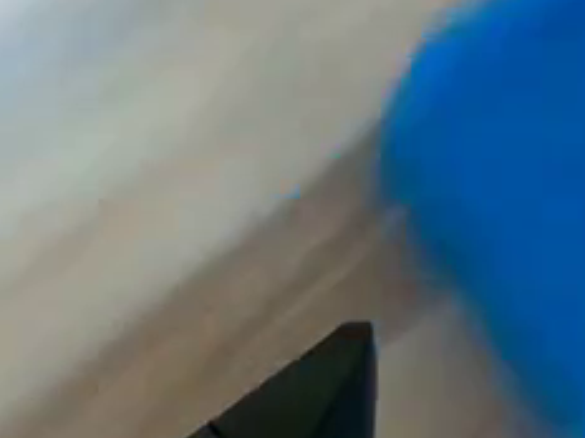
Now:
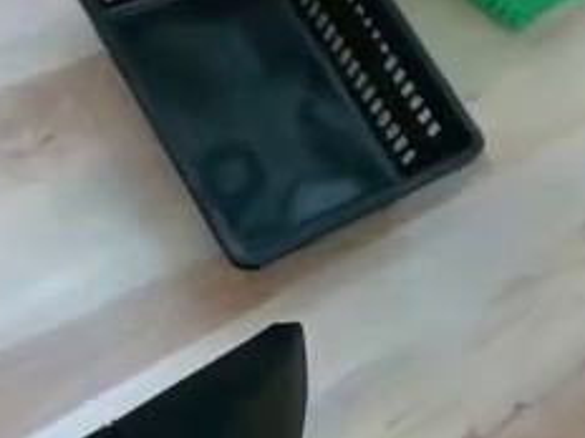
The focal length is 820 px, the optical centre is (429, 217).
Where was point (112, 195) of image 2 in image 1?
out of view
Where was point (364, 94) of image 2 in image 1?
out of view
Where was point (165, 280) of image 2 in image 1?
out of view
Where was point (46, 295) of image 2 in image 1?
out of view
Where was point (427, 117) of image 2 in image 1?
out of view
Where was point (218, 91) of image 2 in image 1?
out of view
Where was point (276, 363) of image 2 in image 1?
on the gripper
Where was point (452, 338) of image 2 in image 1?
out of view
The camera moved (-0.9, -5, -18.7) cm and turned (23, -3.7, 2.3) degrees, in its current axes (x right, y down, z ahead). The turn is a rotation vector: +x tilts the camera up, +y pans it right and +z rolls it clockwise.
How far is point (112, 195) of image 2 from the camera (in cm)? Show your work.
In image 1: out of view, so can't triangulate
Estimated depth ≈ 33.3 cm
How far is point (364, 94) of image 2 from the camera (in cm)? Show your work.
In image 1: out of view, so can't triangulate
Estimated depth ≈ 37.2 cm
